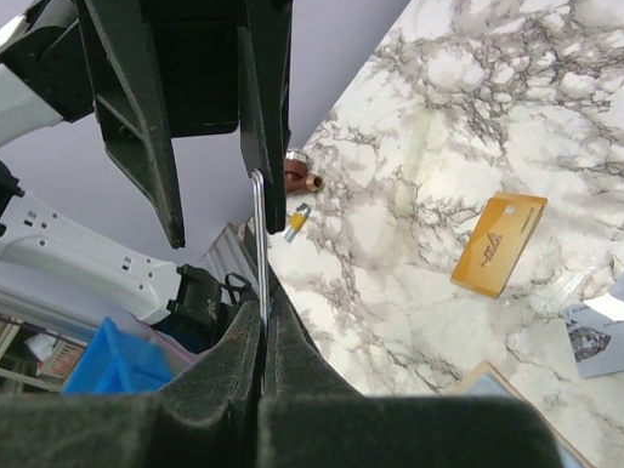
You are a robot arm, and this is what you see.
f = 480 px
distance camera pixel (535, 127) Estimated at 459 mm.
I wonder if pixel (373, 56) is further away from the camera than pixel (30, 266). yes
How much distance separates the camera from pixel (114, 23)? Its depth is about 151 mm.
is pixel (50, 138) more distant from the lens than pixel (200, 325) yes
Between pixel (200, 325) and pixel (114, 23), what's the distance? About 444 mm, straight-line.
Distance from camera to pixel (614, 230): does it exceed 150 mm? yes
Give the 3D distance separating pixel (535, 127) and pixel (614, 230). Approximately 140 mm.
